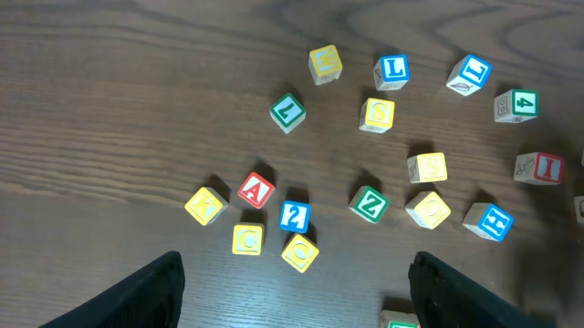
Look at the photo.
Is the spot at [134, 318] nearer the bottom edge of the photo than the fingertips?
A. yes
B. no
A
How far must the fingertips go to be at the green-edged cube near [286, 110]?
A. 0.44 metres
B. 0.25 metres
B
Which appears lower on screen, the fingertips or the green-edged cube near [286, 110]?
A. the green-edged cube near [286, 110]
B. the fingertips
B
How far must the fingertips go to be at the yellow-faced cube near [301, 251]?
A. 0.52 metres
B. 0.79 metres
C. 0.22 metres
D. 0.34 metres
C
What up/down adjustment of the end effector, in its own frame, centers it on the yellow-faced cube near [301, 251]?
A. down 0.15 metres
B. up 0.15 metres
A
